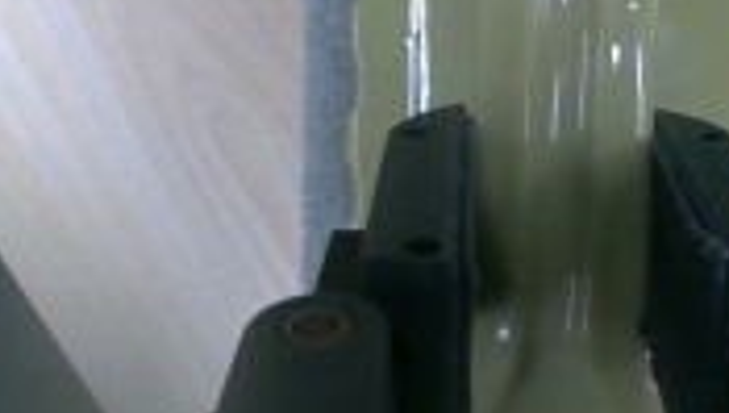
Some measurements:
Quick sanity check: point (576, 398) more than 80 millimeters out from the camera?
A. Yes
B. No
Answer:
A.
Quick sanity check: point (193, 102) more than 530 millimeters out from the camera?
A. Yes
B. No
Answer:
B.
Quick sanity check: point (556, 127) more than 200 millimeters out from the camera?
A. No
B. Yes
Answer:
A.
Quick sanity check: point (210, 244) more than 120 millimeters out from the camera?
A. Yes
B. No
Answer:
A.
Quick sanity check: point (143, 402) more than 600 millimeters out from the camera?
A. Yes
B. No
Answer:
B.
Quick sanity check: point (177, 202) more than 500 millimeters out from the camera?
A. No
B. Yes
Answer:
A.
